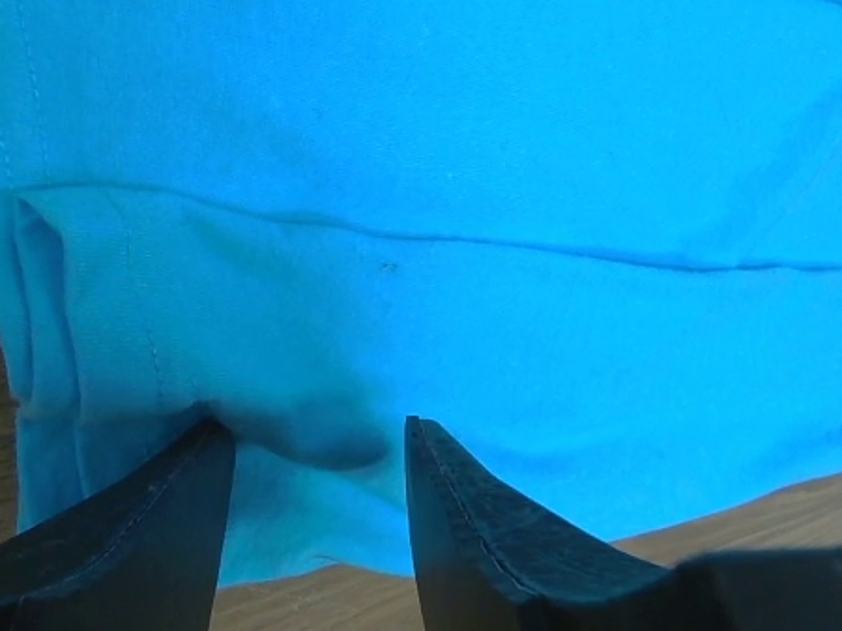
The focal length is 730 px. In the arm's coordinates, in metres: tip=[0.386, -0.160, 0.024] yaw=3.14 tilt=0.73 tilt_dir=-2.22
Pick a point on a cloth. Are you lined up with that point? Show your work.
Cloth: at (560, 173)
Where the gripper would land if lowered vertically: (297, 415)
Offset right in the image ≈ 0.070 m
Offset up in the image ≈ 0.047 m
Image right, in the arm's axes = (cos(yaw), sin(yaw)) = (cos(3.14), sin(3.14)) = (-1.000, 0.002)
Image up, in the arm's axes = (-sin(yaw), cos(yaw)) = (-0.002, -1.000)
Move = offset right · image right + offset up · image up = 0.070 · (-1.000, 0.002) + 0.047 · (-0.002, -1.000) = (-0.070, -0.047) m
New position = tip + move = (0.386, -0.160) + (-0.070, -0.047) = (0.316, -0.207) m
Length of the move = √((-0.070)² + (-0.047)²) = 0.084 m
Lined up (within 0.02 m)? 0.084 ≥ 0.02, so no
